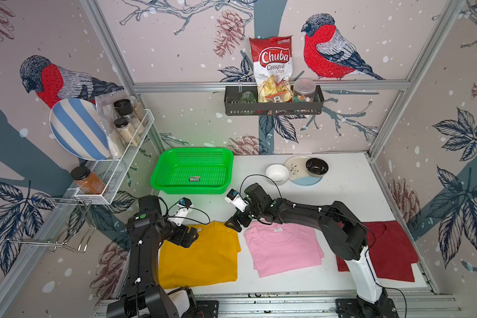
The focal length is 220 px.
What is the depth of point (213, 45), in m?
0.852
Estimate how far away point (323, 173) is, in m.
1.084
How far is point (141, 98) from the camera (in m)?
0.988
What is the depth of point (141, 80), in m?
0.937
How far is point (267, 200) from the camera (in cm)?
77.3
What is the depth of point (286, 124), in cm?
117.3
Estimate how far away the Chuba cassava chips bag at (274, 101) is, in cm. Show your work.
Real span: about 14.6 cm
Endpoints: (257, 102), (291, 100)
Span in the image = sqrt((291 - 257)^2 + (102 - 100)^2) = 34 px
Distance = focal length * real span / span in the image = 220 * 14.6 / 34 = 94.5 cm
